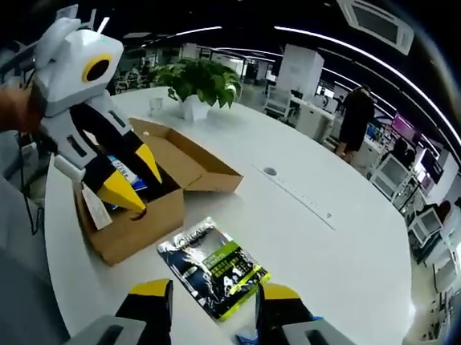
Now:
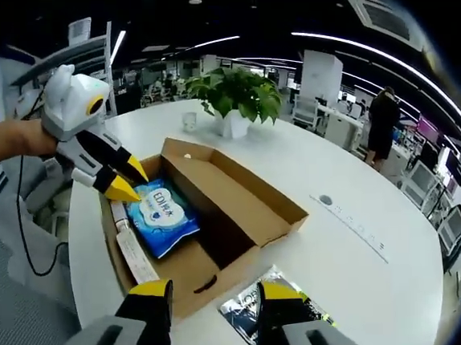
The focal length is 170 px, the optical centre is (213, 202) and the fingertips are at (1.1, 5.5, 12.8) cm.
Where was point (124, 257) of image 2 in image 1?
[86, 206]
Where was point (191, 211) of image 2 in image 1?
[143, 174]
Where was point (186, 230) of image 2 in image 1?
[136, 187]
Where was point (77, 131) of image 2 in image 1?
[71, 105]
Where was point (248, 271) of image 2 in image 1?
[184, 220]
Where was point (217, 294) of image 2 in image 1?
[157, 238]
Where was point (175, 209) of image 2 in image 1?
[130, 173]
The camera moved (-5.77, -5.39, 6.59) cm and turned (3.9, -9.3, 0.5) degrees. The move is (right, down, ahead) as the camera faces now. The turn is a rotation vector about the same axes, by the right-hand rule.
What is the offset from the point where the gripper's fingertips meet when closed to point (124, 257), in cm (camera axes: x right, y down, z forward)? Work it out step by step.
In image 1: (86, 206)
Lens distortion: too large to triangulate
Estimated depth ≈ 20.8 cm
Right of the camera ≈ -12.7 cm
Down from the camera ≈ 7.9 cm
From the fingertips = (right, down, depth) - fingertips = (-12.7, 7.9, 20.8) - (1.1, 5.5, 12.8) = (-13.8, 2.4, 8.0) cm
Would the fingertips close on that exact spot? no
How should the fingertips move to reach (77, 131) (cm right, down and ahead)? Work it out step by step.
In image 1: (71, 105)
Lens distortion: too large to triangulate
Estimated depth ≈ 14.4 cm
Right of the camera ≈ -16.6 cm
Down from the camera ≈ -8.6 cm
From the fingertips = (right, down, depth) - fingertips = (-16.6, -8.6, 14.4) - (1.1, 5.5, 12.8) = (-17.7, -14.1, 1.6) cm
Would the fingertips close on that exact spot? no
